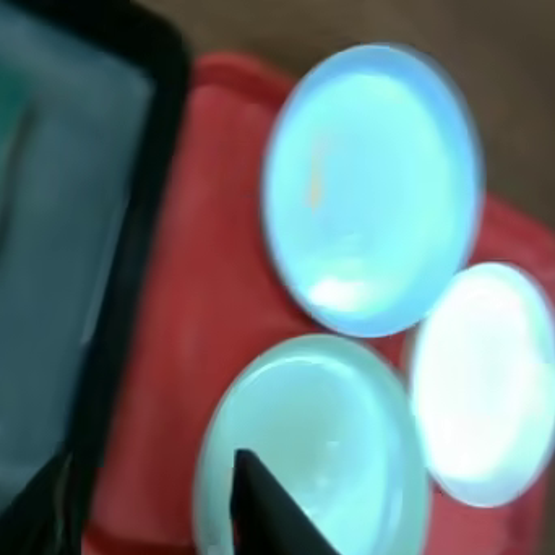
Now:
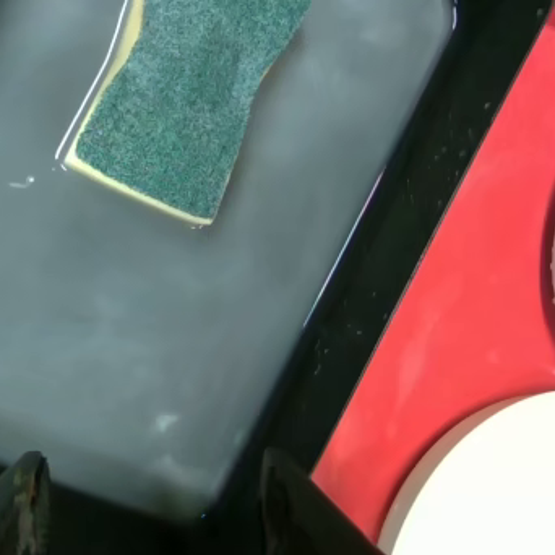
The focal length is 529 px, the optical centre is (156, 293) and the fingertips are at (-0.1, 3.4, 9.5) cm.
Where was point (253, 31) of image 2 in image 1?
out of view
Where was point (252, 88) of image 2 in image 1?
out of view
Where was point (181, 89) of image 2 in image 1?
out of view
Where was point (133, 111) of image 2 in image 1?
out of view
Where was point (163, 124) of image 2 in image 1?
out of view
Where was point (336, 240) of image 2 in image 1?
[96, 260]
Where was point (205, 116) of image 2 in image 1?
out of view
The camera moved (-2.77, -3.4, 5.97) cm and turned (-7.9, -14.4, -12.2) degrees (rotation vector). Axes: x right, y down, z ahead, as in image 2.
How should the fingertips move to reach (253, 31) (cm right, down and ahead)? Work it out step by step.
Match in image 1: out of view, so can't triangulate
Depth by eye ≈ 17.6 cm
Right of the camera = (x − centre x) × depth ÷ focal length = (253 − 156) × 17.6 ÷ 529 = 3.2 cm
Down from the camera = (y − centre y) × depth ÷ focal length = (31 − 293) × 17.6 ÷ 529 = -8.7 cm
From the fingertips = (right, down, depth) − fingertips = (3.2, -8.7, 17.6) − (-0.1, 3.4, 9.5) = (3.3, -12.1, 8.1) cm
Between the fingers? no
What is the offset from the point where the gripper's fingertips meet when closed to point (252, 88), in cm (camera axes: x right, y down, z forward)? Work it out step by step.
Match in image 1: out of view, so can't triangulate
Depth by eye ≈ 18.5 cm
Right of the camera = (x − centre x) × depth ÷ focal length = (252 − 156) × 18.5 ÷ 529 = 3.4 cm
Down from the camera = (y − centre y) × depth ÷ focal length = (88 − 293) × 18.5 ÷ 529 = -7.2 cm
From the fingertips = (right, down, depth) − fingertips = (3.4, -7.2, 18.5) − (-0.1, 3.4, 9.5) = (3.5, -10.6, 9.0) cm
Between the fingers? no
